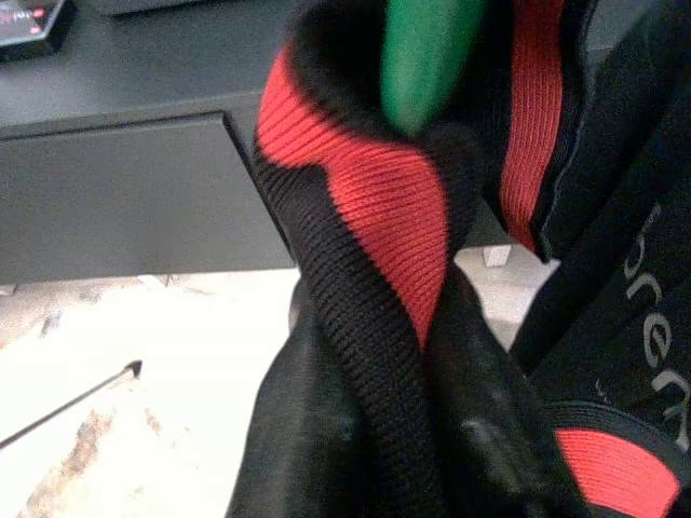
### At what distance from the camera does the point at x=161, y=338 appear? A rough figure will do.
36 inches.

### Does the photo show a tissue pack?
No.

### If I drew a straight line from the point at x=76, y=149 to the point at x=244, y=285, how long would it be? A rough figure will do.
20 inches.

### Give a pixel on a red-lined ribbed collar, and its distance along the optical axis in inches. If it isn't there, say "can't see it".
x=367, y=205, 2 inches

